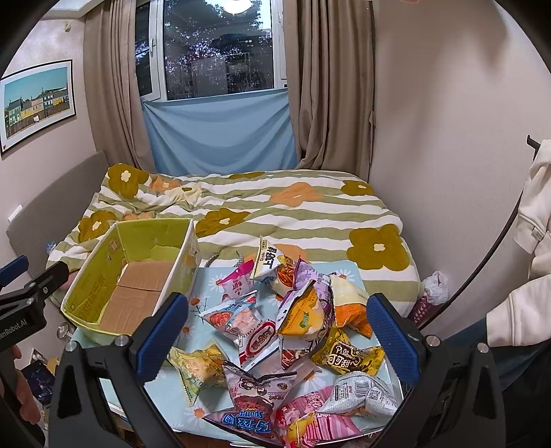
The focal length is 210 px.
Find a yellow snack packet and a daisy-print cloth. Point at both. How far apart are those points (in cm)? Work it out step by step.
Yellow snack packet: at (301, 316), depth ≈ 28.7 cm
Daisy-print cloth: at (165, 391), depth ≈ 26.7 cm
Gap in the image plane ≈ 29.2 cm
Depth gap = 28.7 − 26.7 = 2.0 cm
Distance = √(gap in the image plane² + depth gap²) = √(29.2² + 2.0²) = 29.3 cm
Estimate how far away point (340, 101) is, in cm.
119.1
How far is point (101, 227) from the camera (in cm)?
87.6
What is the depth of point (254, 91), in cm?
130.2
